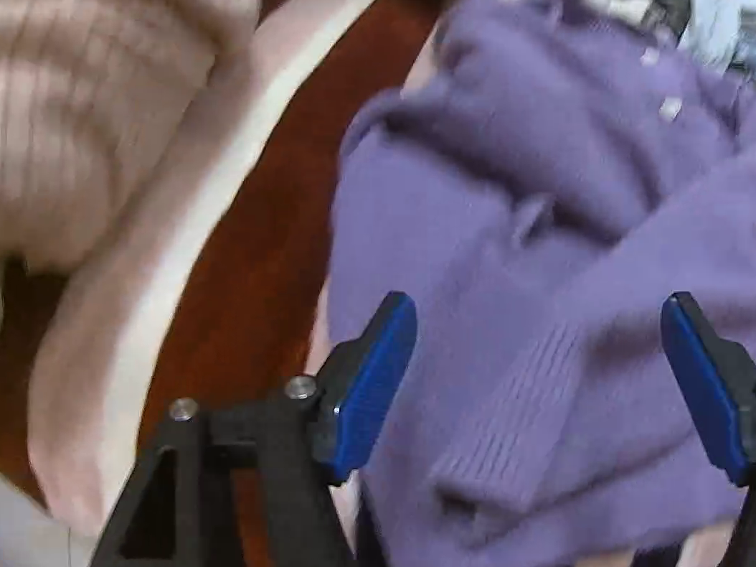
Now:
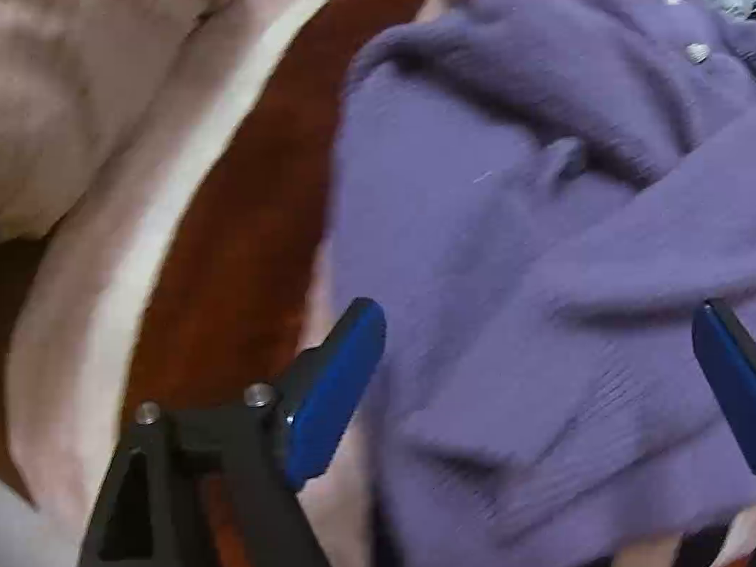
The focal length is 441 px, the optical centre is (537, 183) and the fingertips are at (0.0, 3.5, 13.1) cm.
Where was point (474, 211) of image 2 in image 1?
[457, 262]
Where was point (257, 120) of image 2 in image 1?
[262, 173]
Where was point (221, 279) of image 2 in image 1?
[233, 316]
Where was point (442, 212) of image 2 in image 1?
[427, 266]
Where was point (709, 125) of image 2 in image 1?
[678, 179]
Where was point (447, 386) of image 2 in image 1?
[427, 419]
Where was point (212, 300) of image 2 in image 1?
[226, 333]
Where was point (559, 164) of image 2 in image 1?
[530, 220]
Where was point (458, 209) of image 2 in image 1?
[443, 261]
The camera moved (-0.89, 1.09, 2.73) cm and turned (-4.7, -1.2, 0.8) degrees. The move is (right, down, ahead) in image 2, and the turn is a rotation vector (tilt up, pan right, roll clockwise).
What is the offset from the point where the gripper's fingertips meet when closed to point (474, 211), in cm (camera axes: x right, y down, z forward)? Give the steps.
Match in image 1: (457, 262)
Lens distortion: too large to triangulate
Estimated depth ~ 17.1 cm
Right of the camera = (x - centre x) * depth / focal length = (474 - 537) * 17.1 / 441 = -2.4 cm
Down from the camera = (y - centre y) * depth / focal length = (211 - 183) * 17.1 / 441 = 1.1 cm
Offset = (right, down, depth) - fingertips = (-2.4, 1.1, 17.1) - (0.0, 3.5, 13.1) = (-2.4, -2.4, 4.0) cm
Between the fingers? no
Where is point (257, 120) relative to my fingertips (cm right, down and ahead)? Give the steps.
Match in image 1: (262, 173)
Lens distortion: too large to triangulate
Estimated depth ~ 20.0 cm
Right of the camera ~ -15.0 cm
Down from the camera ~ -3.4 cm
Offset = (right, down, depth) - fingertips = (-15.0, -3.4, 20.0) - (0.0, 3.5, 13.1) = (-15.0, -6.9, 6.9) cm
Between the fingers? no
